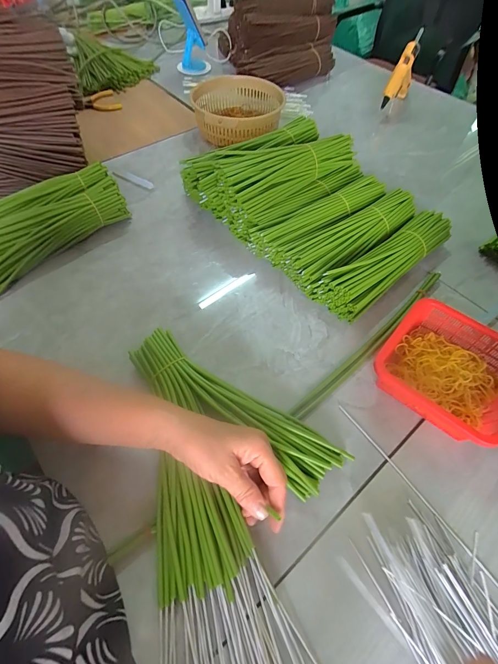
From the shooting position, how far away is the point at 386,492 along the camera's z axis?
0.352 m

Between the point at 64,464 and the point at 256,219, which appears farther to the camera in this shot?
the point at 256,219

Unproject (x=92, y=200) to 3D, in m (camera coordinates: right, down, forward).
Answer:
(-0.259, -0.217, 0.529)

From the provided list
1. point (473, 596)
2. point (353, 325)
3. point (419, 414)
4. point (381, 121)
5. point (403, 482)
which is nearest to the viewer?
point (473, 596)

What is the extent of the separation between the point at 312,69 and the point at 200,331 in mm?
931

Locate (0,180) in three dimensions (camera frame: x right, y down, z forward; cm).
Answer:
(-44.2, -27.0, 57.0)

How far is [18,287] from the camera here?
1.637ft

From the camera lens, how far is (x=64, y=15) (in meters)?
1.242

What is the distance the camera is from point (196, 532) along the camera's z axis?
32.0 centimetres

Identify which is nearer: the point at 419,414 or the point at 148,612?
the point at 148,612

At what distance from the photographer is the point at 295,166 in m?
0.541

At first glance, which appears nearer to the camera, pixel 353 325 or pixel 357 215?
pixel 353 325

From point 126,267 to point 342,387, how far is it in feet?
1.257

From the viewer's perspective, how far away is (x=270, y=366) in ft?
1.424

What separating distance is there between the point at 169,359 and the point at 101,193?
1.116ft

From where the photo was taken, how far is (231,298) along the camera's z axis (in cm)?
49.4

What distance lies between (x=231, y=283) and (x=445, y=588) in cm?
43.3

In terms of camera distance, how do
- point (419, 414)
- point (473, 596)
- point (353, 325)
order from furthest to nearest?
point (353, 325) > point (419, 414) > point (473, 596)

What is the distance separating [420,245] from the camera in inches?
20.39

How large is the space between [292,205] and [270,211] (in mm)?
44

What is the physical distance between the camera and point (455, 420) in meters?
0.351

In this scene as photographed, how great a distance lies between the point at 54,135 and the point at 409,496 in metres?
0.770

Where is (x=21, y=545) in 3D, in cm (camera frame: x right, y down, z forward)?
(-15.6, 14.6, 21.9)
